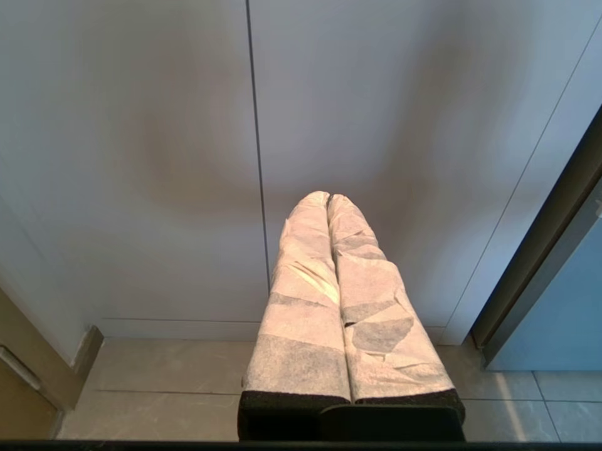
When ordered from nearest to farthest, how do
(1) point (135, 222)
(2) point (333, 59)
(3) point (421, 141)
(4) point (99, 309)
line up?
1. (2) point (333, 59)
2. (3) point (421, 141)
3. (1) point (135, 222)
4. (4) point (99, 309)

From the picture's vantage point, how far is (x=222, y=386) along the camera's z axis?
1.06 m

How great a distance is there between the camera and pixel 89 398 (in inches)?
40.33

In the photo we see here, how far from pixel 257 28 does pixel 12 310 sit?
0.68 m

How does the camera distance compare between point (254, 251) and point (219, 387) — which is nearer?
point (254, 251)

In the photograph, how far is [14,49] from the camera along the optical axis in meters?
0.55

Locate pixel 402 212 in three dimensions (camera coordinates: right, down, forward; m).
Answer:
(0.189, -0.025, 0.798)

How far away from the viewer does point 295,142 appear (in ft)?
2.24

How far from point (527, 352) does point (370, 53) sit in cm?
85.2

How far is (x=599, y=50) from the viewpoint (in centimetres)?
58.1

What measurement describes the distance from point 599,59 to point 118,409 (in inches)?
46.64

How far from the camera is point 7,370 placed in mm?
781

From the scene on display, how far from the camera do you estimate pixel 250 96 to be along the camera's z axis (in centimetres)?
62.1

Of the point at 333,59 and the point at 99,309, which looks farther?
the point at 99,309

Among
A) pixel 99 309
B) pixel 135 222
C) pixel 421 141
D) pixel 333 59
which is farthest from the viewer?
pixel 99 309

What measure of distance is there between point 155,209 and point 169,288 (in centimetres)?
26.2

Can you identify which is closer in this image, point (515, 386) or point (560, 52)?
point (560, 52)

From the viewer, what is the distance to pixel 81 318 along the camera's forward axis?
3.410 ft

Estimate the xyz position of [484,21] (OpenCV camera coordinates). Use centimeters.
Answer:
(23.7, -26.6, 54.9)

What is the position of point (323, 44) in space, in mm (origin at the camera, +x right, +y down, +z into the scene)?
(28, -247, 568)

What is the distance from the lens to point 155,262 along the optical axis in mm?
896

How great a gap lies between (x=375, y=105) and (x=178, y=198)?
0.39 meters

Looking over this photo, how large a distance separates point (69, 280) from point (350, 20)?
2.671 ft
